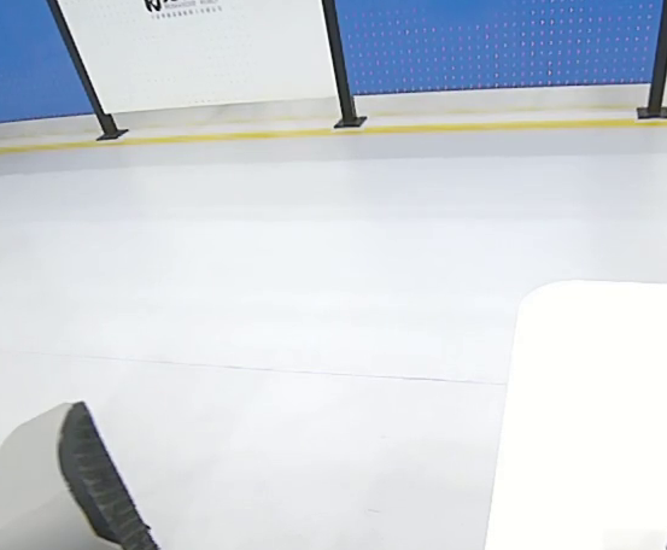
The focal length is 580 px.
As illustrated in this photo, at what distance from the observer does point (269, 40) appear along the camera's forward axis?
3.030 m

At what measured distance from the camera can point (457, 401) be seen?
1374 millimetres

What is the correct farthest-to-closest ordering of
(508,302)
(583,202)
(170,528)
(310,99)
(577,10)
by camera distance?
(310,99) → (577,10) → (583,202) → (508,302) → (170,528)

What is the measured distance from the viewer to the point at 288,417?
4.678ft

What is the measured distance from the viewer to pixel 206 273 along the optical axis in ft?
6.871

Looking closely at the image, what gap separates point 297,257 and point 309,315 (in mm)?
350

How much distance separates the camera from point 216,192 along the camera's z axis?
8.636 ft

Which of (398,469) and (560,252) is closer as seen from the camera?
(398,469)

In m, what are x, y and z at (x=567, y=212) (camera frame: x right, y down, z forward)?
(0.806, -0.222, 2.027)

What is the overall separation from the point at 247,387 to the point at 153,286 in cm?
68.5

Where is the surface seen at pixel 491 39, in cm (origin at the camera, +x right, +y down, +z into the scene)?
(68.7, -100.5, 272.3)

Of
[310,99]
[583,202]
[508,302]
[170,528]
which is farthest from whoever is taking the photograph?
[310,99]

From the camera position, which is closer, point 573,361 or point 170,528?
point 573,361

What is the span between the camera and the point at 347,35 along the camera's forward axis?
2910mm

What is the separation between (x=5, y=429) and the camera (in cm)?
157.3

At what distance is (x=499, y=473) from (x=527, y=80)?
2.740 meters

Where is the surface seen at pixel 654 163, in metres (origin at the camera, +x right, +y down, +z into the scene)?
(1.224, -0.439, 2.234)

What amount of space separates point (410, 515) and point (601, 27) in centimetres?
230.7

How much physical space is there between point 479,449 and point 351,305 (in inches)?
26.77

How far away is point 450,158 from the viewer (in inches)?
100.09

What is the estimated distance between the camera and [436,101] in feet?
9.798

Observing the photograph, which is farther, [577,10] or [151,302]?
[577,10]

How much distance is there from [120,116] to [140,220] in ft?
3.934
